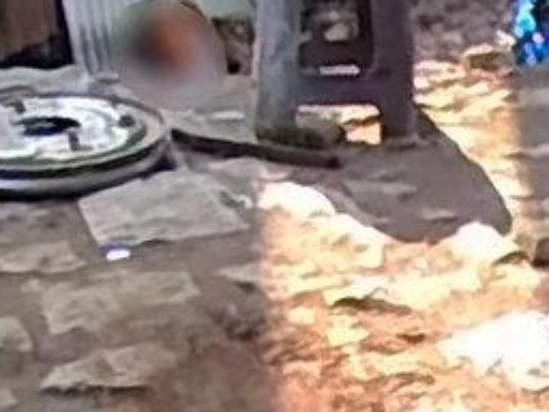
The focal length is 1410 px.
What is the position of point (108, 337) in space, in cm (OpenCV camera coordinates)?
(-15.9, 12.7, 138.7)

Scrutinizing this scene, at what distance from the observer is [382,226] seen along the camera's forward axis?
1661 mm

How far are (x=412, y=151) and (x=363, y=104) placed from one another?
103 millimetres

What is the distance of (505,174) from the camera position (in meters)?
1.89

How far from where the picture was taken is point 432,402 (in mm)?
1258

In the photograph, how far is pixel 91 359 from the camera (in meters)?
1.34

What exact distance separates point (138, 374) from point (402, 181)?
0.58m

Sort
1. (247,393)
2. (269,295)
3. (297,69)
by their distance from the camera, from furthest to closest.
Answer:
(297,69), (269,295), (247,393)

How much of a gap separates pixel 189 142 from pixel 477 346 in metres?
0.65

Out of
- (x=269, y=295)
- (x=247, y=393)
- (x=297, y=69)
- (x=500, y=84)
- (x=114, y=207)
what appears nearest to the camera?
(x=247, y=393)

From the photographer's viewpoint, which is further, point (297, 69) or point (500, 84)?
point (500, 84)

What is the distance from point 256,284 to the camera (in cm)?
150.4

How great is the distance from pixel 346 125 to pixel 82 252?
1.735ft

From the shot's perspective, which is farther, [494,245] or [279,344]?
[494,245]

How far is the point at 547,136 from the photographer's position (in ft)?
6.70

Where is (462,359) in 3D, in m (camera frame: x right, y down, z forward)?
(0.179, 0.147, 1.344)

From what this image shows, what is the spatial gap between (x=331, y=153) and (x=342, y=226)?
23.6cm

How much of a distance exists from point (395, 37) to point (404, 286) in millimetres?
550

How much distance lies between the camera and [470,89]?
7.515 ft

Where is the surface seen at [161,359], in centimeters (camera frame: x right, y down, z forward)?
(-10.5, 14.5, 135.4)

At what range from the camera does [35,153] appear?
1746 mm

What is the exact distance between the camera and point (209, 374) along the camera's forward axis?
1.30m
